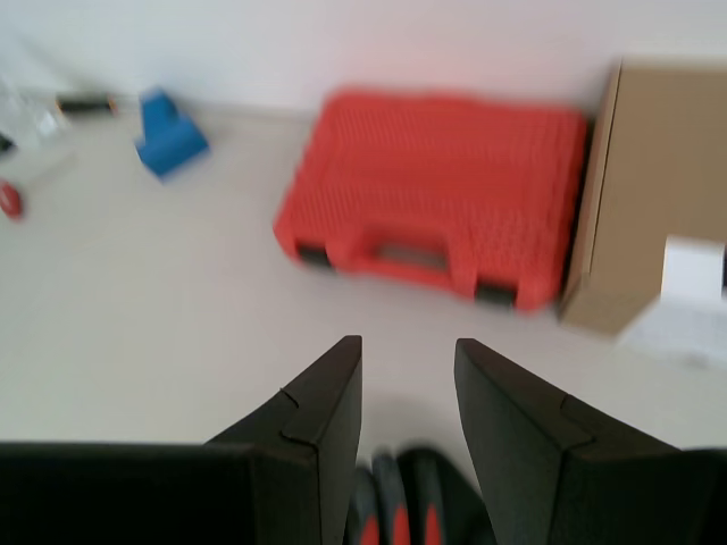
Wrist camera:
Prompt: Along the viewing direction, how far away is the spot at x=502, y=254, in centimeters?
Response: 32.7

Prompt: Which of the spot at x=281, y=328 and the spot at x=561, y=58 is at the greater distance from the camera?
Response: spot at x=281, y=328

Prompt: farther from camera: the spot at x=185, y=168 or the spot at x=426, y=92?
Response: spot at x=185, y=168

